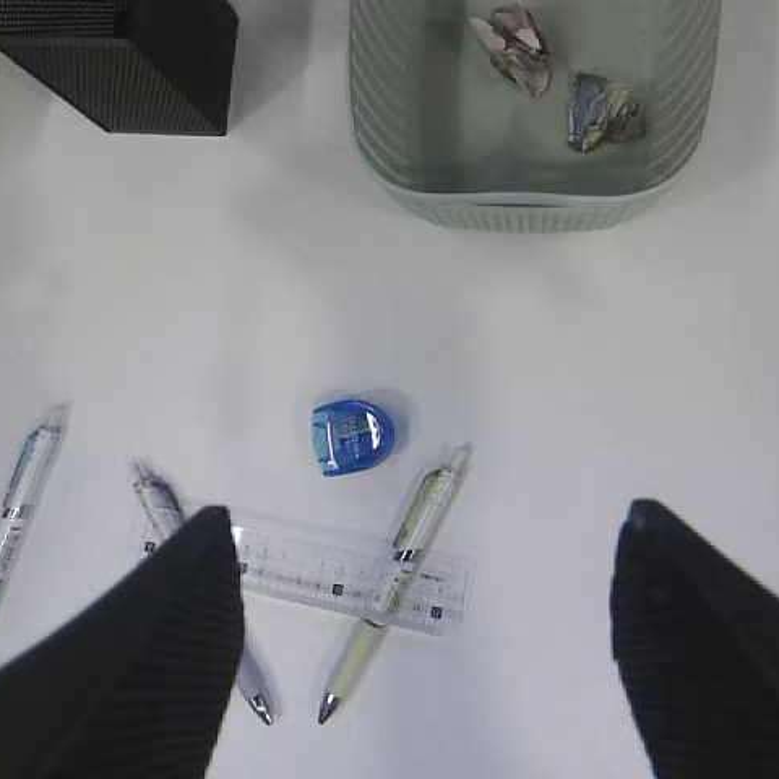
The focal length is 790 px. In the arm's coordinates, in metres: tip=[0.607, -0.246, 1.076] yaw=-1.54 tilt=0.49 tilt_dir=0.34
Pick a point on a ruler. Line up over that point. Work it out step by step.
Ruler: pixel (292, 560)
Spot straight below the gripper: (499, 429)
Offset right in the image ≈ -0.105 m
Offset up in the image ≈ -0.067 m
Image right, in the arm's axes = (cos(yaw), sin(yaw)) = (cos(-1.54), sin(-1.54)) = (0.031, -1.000)
Image up, in the arm's axes = (-sin(yaw), cos(yaw)) = (1.000, 0.031)
Move = offset right × image right + offset up × image up = -0.105 × (0.031, -1.000) + (-0.067) × (1.000, 0.031) = (-0.070, 0.103) m
New position = tip + move = (0.607, -0.246) + (-0.070, 0.103) = (0.537, -0.143) m
Distance to move = √((-0.070)² + 0.103²) = 0.125 m
Already lined up (within 0.02 m)? 0.125 ≥ 0.02, so no
